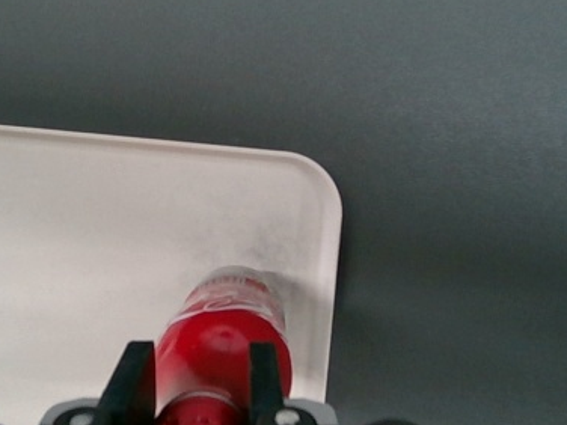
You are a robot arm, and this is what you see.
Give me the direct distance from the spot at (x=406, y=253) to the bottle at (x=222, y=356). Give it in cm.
19.5

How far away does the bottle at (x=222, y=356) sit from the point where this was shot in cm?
17.3

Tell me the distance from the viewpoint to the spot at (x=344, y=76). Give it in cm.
34.6

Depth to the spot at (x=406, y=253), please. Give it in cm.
34.6

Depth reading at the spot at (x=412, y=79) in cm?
34.7

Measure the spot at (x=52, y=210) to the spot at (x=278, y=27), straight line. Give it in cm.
17.4

